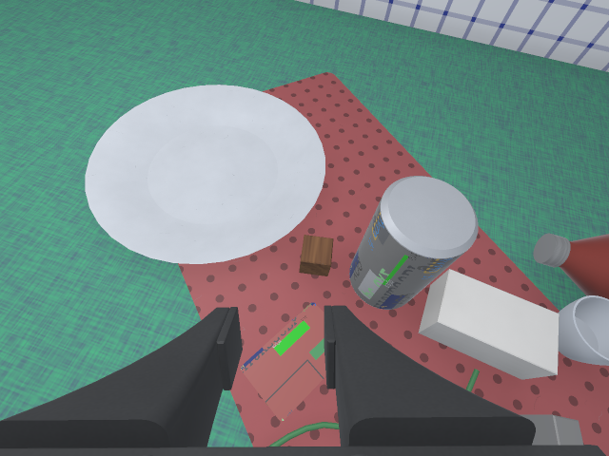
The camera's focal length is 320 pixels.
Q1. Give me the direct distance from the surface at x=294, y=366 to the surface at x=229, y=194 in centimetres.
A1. 19.0

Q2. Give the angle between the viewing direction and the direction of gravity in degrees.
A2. 30

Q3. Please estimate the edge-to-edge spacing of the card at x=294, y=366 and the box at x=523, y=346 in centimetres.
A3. 6.2

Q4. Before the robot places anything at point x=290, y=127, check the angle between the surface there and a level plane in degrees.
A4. 24

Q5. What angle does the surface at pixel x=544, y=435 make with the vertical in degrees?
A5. 0

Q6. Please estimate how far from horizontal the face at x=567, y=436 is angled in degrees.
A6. 0

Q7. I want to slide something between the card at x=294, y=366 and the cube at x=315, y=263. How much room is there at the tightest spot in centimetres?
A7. 2.8

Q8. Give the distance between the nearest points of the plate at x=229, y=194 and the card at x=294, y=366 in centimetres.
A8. 6.7

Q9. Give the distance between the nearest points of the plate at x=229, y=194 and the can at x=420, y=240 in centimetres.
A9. 6.1

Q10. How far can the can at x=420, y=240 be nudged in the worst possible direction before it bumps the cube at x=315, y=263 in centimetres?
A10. 2.1

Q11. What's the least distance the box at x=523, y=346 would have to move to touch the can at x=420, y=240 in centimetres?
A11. 1.4

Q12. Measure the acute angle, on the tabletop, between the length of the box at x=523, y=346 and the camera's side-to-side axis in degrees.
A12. 24

